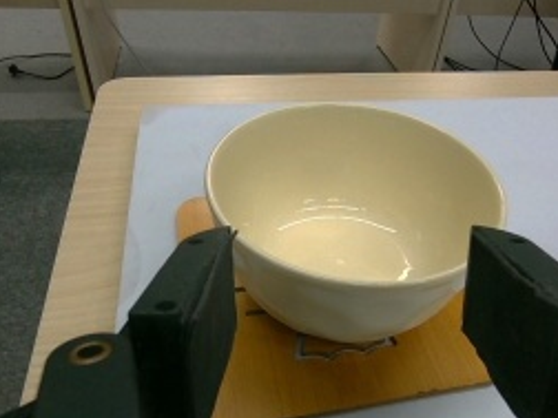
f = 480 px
In the real scene, point [153, 197] and point [324, 191] are separated by 4.1 inches, point to point.
From the viewpoint of this photo, point [435, 209] is 9.0 inches away.
A straight line from point [419, 175] to point [404, 315] would be 3.6 inches long.
Looking through the camera, point [324, 191] is about 9.9 inches away.
